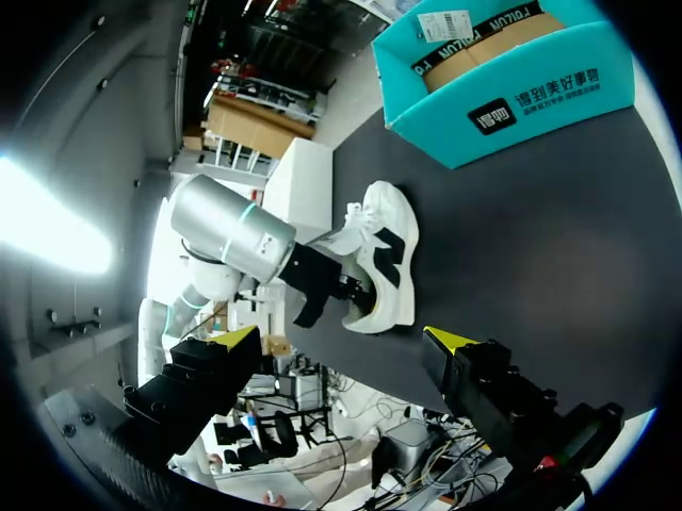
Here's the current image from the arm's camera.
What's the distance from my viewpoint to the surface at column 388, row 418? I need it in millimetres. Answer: 1234
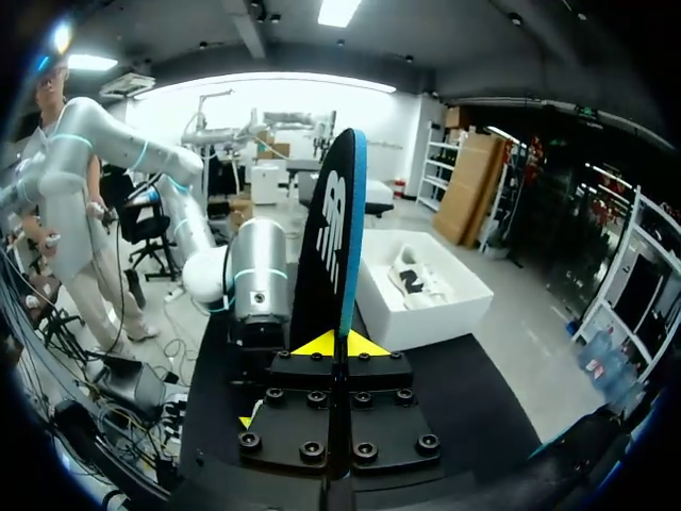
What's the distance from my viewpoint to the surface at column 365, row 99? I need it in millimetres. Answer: 3842
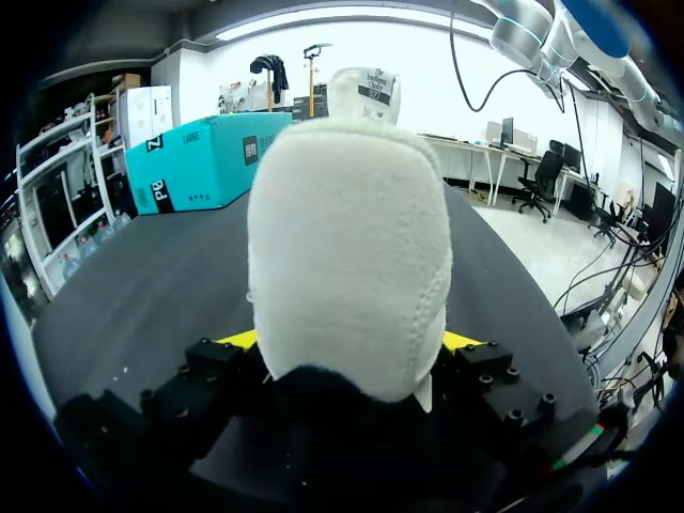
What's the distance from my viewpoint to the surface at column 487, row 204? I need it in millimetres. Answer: 2470
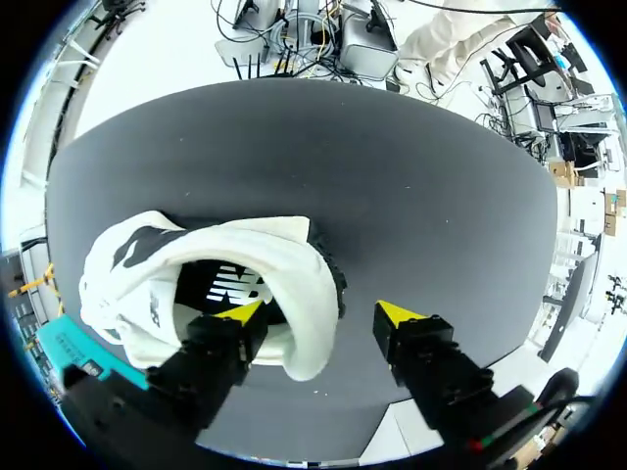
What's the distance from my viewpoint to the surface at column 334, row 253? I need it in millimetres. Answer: 178
